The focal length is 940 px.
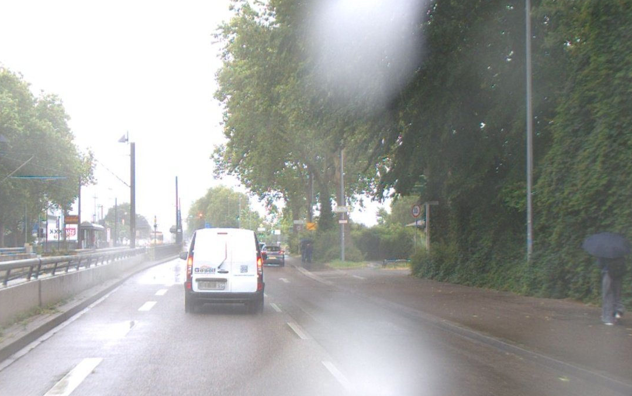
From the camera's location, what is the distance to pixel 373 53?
28.6 m

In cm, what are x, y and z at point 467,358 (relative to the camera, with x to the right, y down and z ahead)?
(209, 212, 1320)

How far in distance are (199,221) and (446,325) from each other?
543 cm

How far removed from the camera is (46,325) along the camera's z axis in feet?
50.6

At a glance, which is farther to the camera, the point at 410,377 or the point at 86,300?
the point at 86,300

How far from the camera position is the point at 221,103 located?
2567 inches

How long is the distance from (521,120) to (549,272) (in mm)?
4896

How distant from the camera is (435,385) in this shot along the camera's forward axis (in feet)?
34.7

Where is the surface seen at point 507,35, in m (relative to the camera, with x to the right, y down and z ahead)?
(6.90, -5.58, 35.04)

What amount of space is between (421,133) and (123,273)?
12810mm

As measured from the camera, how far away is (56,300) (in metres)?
19.9

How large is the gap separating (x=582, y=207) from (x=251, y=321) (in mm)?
9208

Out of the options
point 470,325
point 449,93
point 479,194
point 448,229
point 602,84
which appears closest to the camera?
point 470,325

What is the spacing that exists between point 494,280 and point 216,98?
38614 millimetres

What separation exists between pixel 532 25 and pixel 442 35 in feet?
9.14

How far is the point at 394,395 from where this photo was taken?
9689mm

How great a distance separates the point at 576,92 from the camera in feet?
75.5

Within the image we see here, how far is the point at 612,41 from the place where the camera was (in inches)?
854

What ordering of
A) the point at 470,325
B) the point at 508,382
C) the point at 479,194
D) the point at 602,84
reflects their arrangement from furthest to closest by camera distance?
the point at 479,194, the point at 602,84, the point at 470,325, the point at 508,382

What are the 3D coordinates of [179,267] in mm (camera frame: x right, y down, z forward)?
(-2834, 1363, 19410)

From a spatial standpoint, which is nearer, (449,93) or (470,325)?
(470,325)

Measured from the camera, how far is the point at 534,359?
1333 centimetres

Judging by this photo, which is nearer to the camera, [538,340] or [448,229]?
[538,340]
